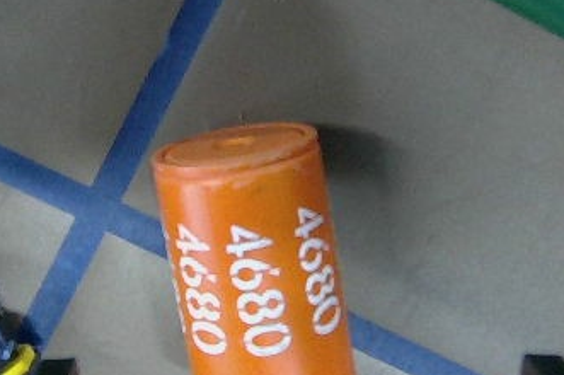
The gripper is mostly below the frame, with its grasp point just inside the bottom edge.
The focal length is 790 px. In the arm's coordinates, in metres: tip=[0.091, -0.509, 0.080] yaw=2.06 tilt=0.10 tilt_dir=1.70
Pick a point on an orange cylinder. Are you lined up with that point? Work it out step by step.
Orange cylinder: at (244, 198)
Where the gripper would land: (279, 298)
Offset right in the picture ≈ -0.008 m
Offset up in the picture ≈ 0.027 m
Picture right, in the arm's axes = (cos(yaw), sin(yaw)) = (cos(2.06), sin(2.06)) = (-0.470, 0.883)
Picture up, in the arm's axes = (-sin(yaw), cos(yaw)) = (-0.883, -0.470)
Move = offset right × picture right + offset up × picture up = -0.008 × (-0.470, 0.883) + 0.027 × (-0.883, -0.470) = (-0.020, -0.020) m
Target = tip + move = (0.091, -0.509) + (-0.020, -0.020) = (0.071, -0.529) m
Length of the move = √((-0.020)² + (-0.020)²) = 0.028 m
Lined up (within 0.02 m)? 0.028 ≥ 0.02, so no
